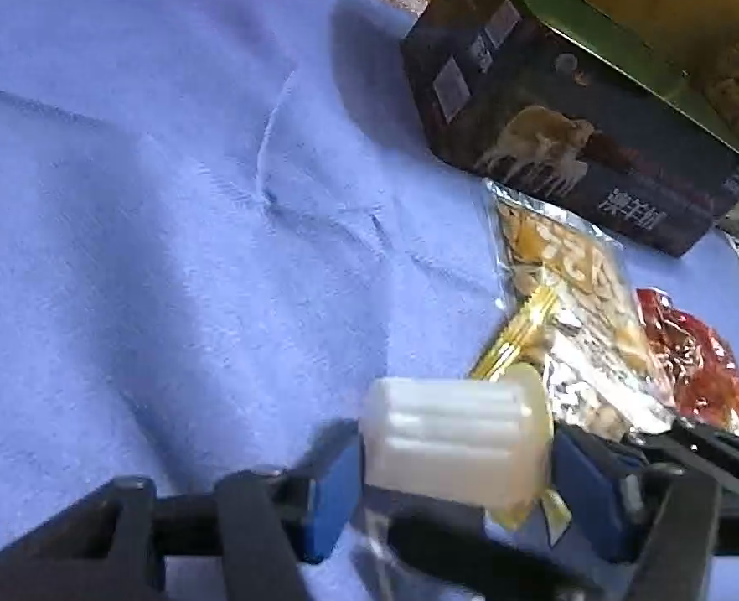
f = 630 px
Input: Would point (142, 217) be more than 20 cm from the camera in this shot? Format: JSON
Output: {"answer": false}
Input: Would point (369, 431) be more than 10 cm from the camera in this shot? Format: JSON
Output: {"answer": true}
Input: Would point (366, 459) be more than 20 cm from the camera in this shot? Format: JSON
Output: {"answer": false}
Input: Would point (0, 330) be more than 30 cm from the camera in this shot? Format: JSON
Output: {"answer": false}
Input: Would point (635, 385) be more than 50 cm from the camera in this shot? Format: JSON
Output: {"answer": false}
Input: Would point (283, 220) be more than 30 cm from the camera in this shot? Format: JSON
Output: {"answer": false}
